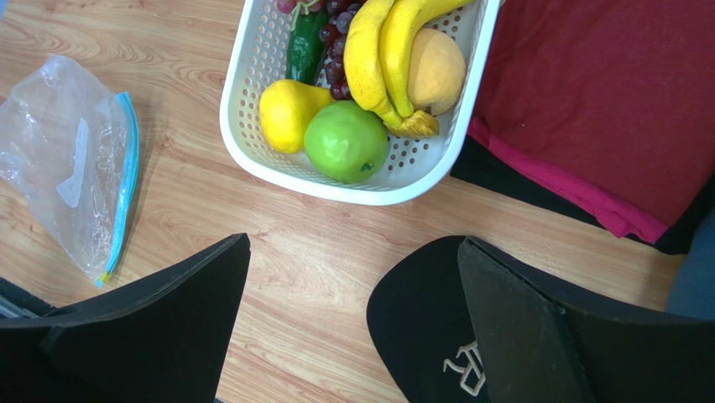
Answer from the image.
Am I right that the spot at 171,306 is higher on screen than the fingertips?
No.

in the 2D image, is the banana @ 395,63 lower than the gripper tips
No.

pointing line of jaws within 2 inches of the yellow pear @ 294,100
No.

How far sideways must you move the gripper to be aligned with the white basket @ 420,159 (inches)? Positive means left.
-2.8

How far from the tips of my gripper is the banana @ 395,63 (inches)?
7.9

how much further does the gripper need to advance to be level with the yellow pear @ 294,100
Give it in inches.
8.8

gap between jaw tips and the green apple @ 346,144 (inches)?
7.6

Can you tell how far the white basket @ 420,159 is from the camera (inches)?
15.1

